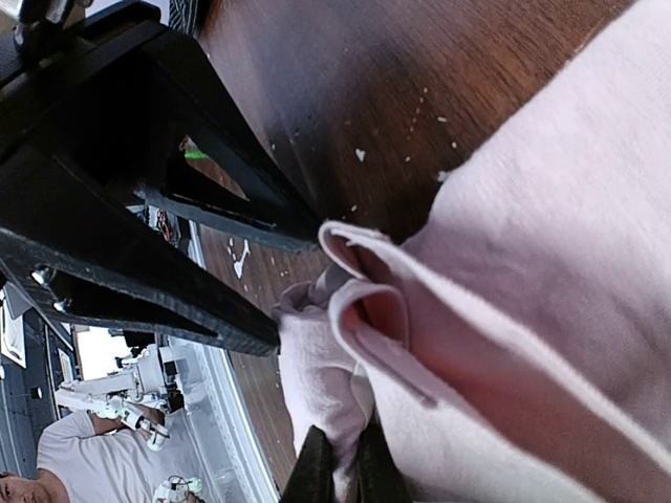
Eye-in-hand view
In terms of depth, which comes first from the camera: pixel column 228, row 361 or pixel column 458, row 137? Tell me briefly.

That would be pixel column 458, row 137.

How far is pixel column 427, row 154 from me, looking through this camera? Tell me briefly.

Maybe 3.0 inches.

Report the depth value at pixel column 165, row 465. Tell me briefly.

Approximately 33.2 inches.

